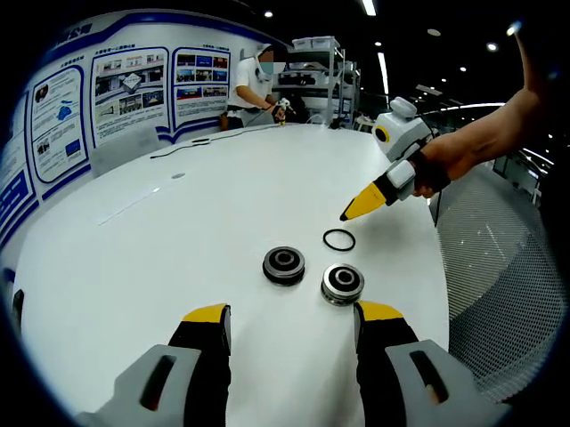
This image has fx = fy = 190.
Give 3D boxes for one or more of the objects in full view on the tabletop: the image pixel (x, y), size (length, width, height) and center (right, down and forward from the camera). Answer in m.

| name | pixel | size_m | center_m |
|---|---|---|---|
| round metal bearing | [342, 284] | [0.039, 0.039, 0.021] | [0.055, 0.070, 0.169] |
| round metal bearing | [281, 265] | [0.040, 0.038, 0.021] | [-0.001, 0.055, 0.191] |

